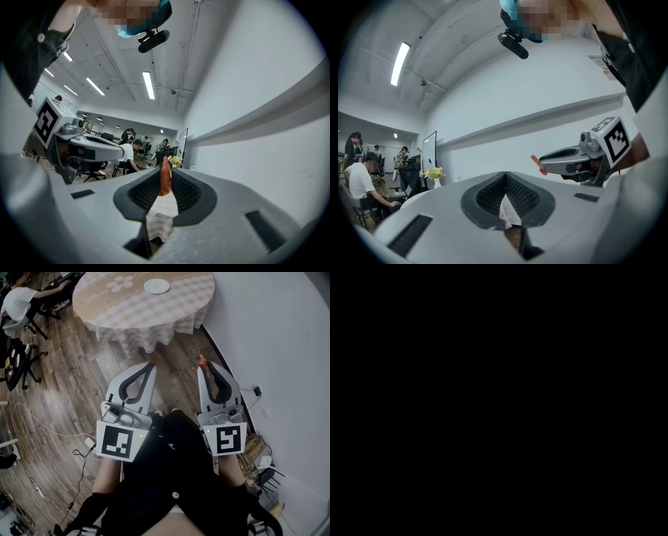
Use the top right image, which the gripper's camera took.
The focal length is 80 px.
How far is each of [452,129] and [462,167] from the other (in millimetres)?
693

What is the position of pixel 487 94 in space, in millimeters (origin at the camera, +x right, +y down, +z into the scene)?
(-237, -545, 1042)

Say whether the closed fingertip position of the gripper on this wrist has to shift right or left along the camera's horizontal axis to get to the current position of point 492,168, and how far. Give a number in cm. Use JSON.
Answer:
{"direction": "left", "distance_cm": 16.6}

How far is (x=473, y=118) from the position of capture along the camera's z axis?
1.062m

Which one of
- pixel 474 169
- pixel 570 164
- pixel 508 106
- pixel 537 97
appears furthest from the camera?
pixel 474 169

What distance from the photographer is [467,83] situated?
1.353 metres

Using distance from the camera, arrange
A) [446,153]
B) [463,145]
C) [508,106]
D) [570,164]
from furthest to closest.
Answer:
1. [446,153]
2. [463,145]
3. [508,106]
4. [570,164]

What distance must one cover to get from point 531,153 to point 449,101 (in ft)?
6.433

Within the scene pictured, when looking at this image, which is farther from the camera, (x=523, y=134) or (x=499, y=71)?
(x=499, y=71)

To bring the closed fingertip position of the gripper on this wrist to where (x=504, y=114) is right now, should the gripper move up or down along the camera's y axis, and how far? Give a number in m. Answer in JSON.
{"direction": "up", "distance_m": 0.261}

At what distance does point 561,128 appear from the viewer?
0.718 metres

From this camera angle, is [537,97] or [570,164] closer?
[570,164]

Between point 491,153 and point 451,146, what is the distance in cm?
99.3

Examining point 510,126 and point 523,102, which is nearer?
point 523,102

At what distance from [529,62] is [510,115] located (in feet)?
2.945

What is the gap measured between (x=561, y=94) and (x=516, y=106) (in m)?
0.502

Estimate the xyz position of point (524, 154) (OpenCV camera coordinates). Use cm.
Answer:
(22.6, 24.7, 84.4)

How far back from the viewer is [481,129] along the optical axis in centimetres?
96.7

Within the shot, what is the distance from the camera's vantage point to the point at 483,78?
3.846 feet

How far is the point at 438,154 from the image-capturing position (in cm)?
164.8

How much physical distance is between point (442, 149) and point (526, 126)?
1.928m

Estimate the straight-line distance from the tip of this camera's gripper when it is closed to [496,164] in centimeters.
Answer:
93.4

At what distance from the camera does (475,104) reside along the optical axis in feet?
3.637

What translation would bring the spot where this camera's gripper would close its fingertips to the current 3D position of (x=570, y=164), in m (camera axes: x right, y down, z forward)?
(0.114, 0.006, 0.002)

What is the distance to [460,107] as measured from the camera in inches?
50.16

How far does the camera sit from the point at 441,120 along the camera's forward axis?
1.518 metres

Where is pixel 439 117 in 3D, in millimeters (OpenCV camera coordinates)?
(-1645, -373, 1624)
